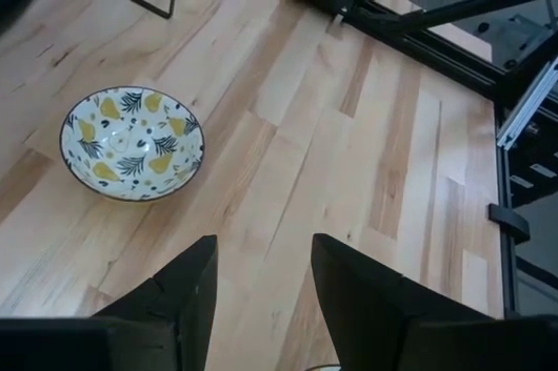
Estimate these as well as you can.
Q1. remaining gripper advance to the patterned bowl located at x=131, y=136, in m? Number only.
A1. 0.244

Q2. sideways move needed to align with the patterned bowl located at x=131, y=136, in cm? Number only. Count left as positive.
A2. +11.8

